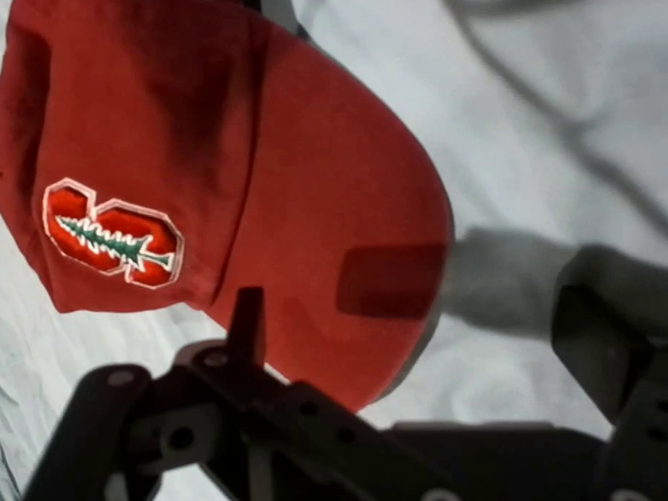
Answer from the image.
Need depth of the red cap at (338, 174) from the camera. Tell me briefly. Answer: Around 179 millimetres.
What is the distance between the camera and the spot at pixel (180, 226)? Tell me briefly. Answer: Roughly 192 millimetres from the viewpoint.
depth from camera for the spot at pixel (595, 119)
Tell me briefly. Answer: 137 millimetres or so.
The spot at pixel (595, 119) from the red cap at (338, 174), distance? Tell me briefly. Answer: Approximately 77 millimetres.
